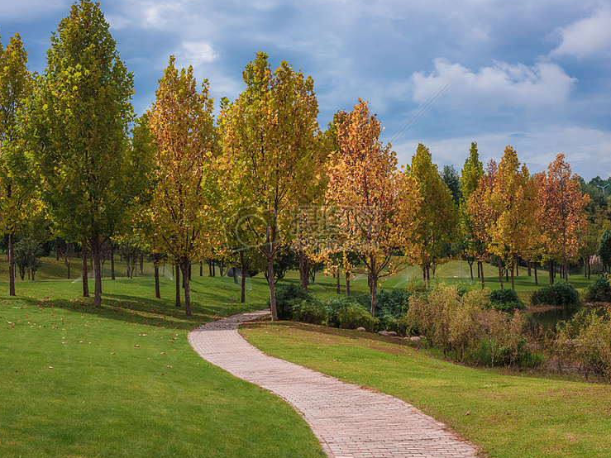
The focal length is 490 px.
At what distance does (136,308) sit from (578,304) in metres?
37.2

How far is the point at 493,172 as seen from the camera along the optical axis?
7532 centimetres

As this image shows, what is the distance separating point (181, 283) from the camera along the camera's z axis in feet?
137

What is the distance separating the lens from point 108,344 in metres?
16.1

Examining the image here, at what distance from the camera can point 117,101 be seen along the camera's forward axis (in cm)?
2588

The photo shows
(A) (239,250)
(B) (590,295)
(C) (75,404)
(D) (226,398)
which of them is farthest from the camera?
(B) (590,295)

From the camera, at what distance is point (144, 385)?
1077cm

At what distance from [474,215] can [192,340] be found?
3636 centimetres

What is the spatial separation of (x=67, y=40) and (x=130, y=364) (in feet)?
64.9

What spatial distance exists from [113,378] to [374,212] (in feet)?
53.4

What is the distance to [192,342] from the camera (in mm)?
19161

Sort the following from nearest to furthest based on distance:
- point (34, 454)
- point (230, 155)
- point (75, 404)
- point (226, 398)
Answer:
point (34, 454)
point (75, 404)
point (226, 398)
point (230, 155)

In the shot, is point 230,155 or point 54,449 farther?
point 230,155

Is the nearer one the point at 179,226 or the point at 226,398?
the point at 226,398

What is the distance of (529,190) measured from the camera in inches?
1777

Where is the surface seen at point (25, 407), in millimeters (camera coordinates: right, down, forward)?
(-4496, 2871, 7805)

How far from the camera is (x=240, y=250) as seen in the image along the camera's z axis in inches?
1311

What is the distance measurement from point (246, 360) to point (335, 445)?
8.23m

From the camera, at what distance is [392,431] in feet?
29.2

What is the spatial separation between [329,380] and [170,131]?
1832 centimetres

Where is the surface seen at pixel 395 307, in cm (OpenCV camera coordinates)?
(523, 453, 2829)

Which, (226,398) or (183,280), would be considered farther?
(183,280)

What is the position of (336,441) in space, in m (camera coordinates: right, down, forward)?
(0.53, 3.66, 8.38)
